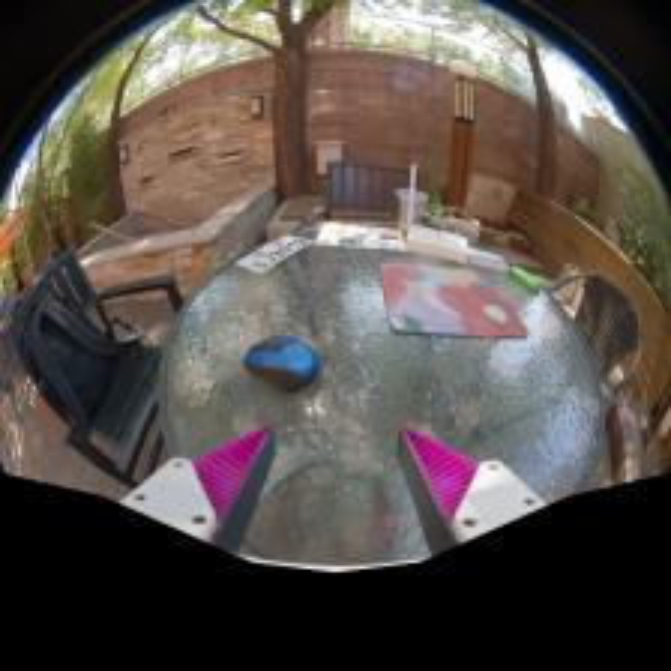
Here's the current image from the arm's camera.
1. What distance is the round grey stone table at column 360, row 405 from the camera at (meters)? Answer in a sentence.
Along the camera's viewing axis, the round grey stone table at column 360, row 405 is 0.274 m out.
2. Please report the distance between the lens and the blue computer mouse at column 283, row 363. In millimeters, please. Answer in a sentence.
Looking through the camera, the blue computer mouse at column 283, row 363 is about 282 mm away.
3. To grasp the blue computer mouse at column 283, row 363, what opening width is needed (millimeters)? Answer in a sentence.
The span of the blue computer mouse at column 283, row 363 from edge to edge is 54 mm.
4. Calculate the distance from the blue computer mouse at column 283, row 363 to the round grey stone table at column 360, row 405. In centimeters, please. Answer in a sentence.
Measured point to point, the blue computer mouse at column 283, row 363 and the round grey stone table at column 360, row 405 are 9.6 cm apart.
